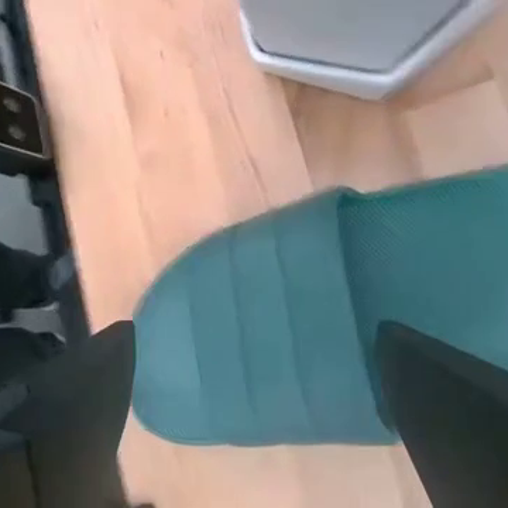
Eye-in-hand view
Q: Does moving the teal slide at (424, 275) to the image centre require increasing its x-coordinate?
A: no
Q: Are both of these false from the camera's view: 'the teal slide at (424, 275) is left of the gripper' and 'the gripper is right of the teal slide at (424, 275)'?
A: yes
